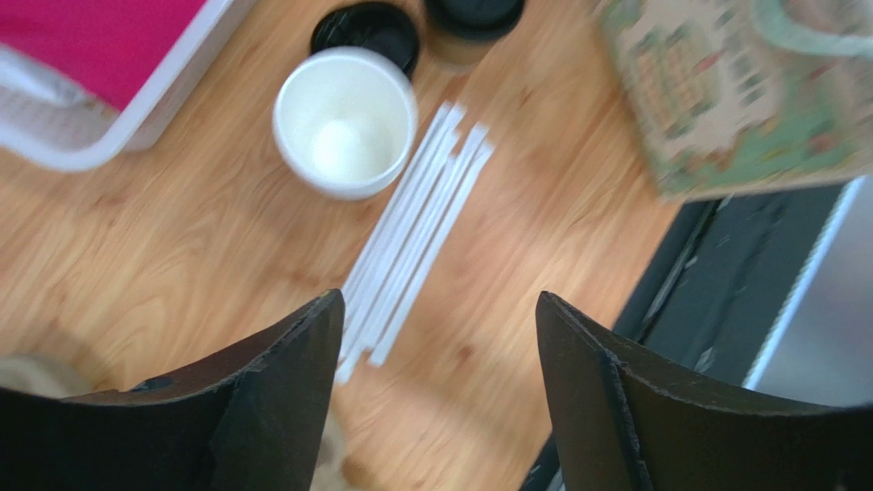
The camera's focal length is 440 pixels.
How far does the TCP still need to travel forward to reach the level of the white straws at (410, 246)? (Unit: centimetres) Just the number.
19.4

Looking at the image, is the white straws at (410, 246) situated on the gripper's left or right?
left

